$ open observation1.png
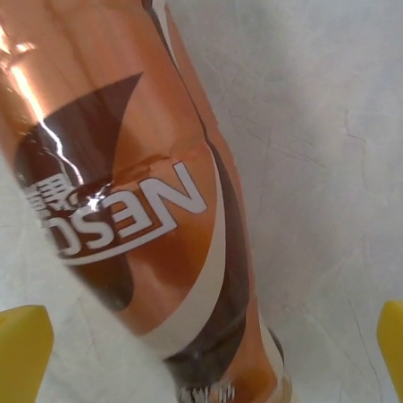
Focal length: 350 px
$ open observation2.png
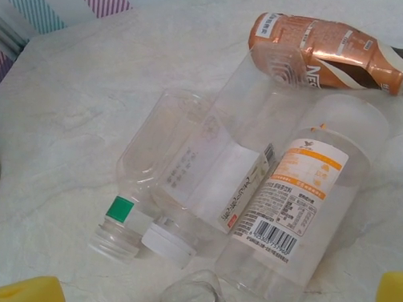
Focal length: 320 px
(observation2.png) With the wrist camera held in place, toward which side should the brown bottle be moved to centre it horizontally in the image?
left
